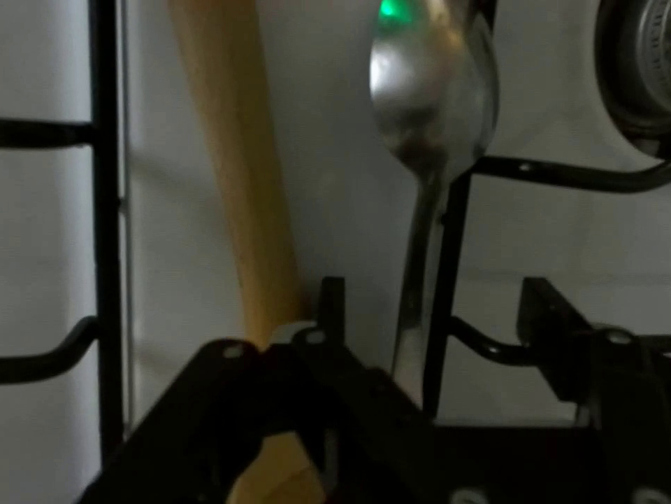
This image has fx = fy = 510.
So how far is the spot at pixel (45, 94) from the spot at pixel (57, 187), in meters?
0.028

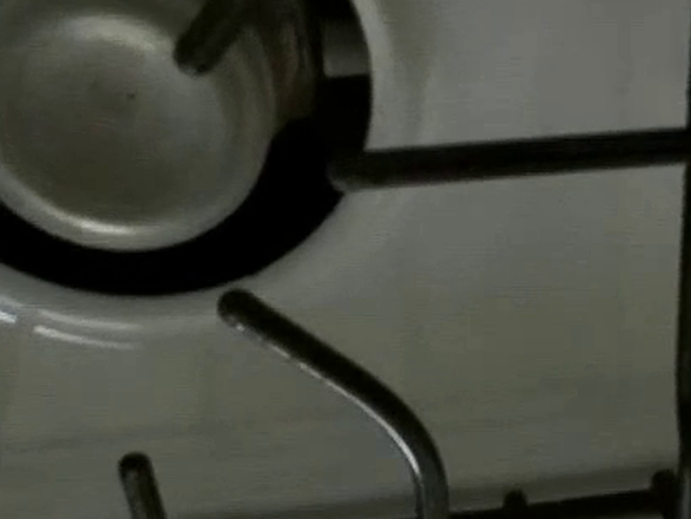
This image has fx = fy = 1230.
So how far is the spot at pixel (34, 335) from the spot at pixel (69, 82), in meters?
0.070

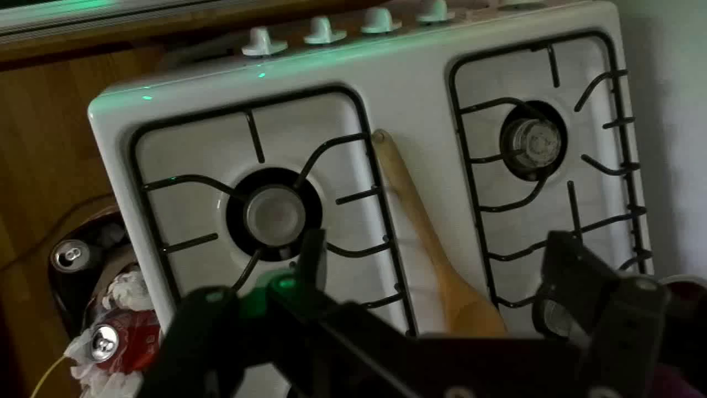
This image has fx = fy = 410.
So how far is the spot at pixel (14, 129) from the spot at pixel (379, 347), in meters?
1.348

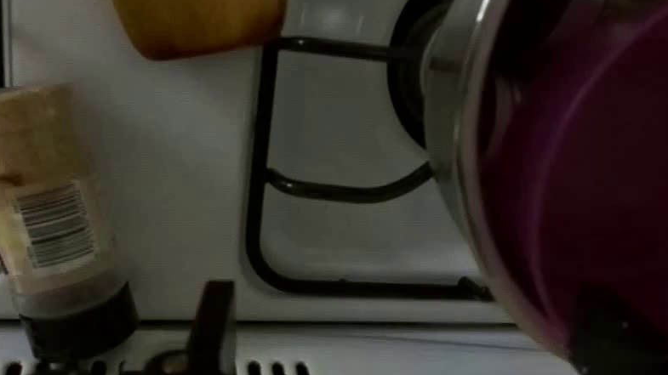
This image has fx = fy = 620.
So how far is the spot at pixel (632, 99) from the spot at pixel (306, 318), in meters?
0.167

